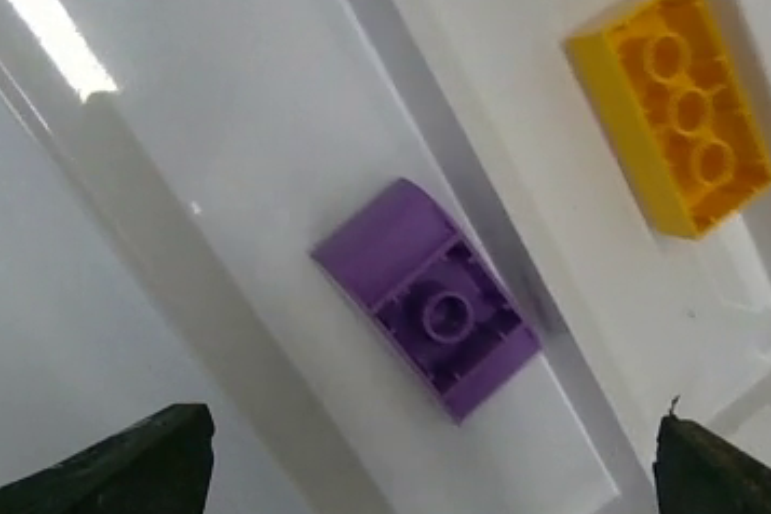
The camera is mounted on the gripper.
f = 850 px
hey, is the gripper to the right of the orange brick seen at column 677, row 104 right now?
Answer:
no
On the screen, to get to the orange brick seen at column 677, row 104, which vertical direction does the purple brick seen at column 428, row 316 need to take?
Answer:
up
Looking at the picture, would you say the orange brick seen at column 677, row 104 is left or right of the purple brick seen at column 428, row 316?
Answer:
right
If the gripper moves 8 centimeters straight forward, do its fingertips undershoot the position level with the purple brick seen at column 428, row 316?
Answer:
no
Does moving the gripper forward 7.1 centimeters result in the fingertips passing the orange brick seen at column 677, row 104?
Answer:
no
